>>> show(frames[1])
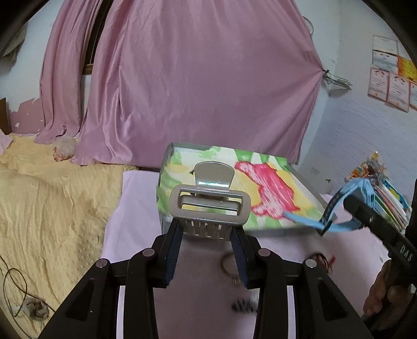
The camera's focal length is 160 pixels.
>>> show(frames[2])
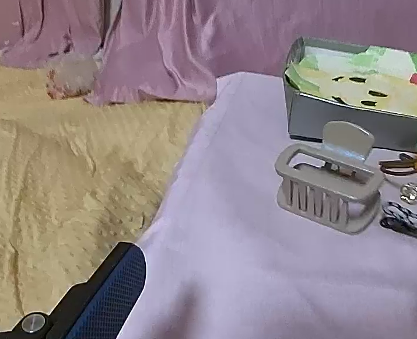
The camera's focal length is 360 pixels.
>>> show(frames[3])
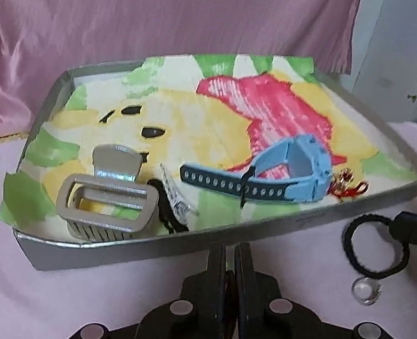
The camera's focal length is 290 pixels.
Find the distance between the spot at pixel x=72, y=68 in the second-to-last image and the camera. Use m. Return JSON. {"estimate_m": 1.149}
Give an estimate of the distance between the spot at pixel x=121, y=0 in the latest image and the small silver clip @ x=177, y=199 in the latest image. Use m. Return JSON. {"estimate_m": 0.803}
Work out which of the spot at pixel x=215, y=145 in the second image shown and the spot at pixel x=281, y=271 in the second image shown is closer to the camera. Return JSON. {"estimate": "spot at pixel x=281, y=271 in the second image shown"}
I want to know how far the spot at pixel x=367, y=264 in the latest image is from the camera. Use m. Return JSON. {"estimate_m": 0.179}
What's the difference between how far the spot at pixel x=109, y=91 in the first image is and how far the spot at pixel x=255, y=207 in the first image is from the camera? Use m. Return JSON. {"estimate_m": 0.376}
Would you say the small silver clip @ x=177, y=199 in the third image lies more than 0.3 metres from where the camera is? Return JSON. {"estimate": false}
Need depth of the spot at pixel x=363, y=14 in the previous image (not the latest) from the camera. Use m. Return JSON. {"estimate_m": 0.930}
